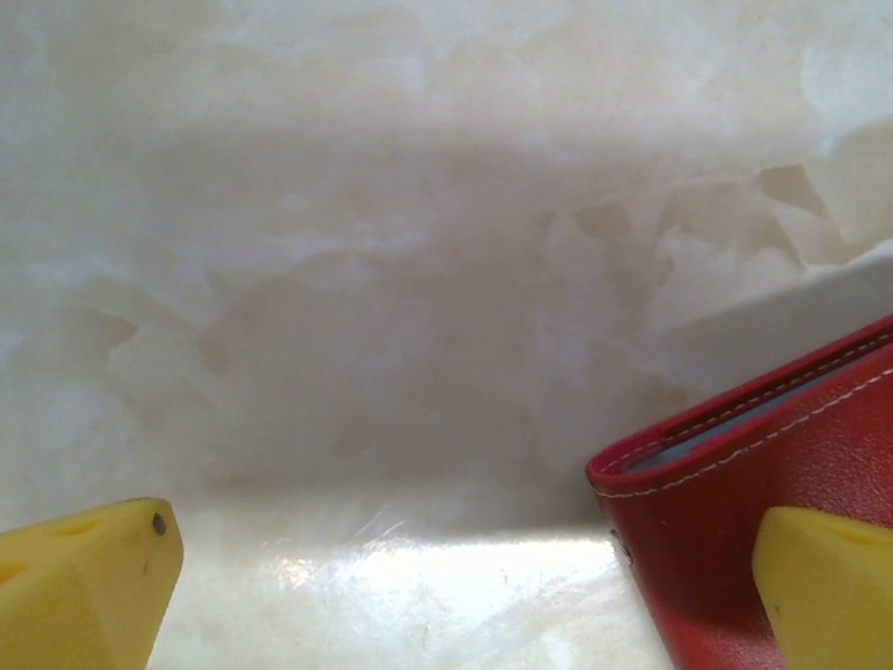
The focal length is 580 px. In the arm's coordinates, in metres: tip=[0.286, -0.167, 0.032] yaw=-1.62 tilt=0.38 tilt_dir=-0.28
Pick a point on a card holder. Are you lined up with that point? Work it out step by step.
Card holder: pixel (837, 433)
Spot straight below the gripper: (457, 486)
Offset right in the image ≈ 0.063 m
Offset up in the image ≈ 0.015 m
Image right, in the arm's axes = (cos(yaw), sin(yaw)) = (cos(-1.62), sin(-1.62)) = (-0.049, -0.999)
Image up, in the arm's axes = (-sin(yaw), cos(yaw)) = (0.999, -0.049)
Move = offset right * image right + offset up * image up = 0.063 * (-0.049, -0.999) + 0.015 * (0.999, -0.049) = (0.012, -0.064) m
Target = tip + move = (0.286, -0.167) + (0.012, -0.064) = (0.298, -0.231) m
Length of the move = sqrt(0.012^2 + (-0.064)^2) = 0.065 m
Lined up (within 0.02 m)? 0.065 >= 0.02, so no
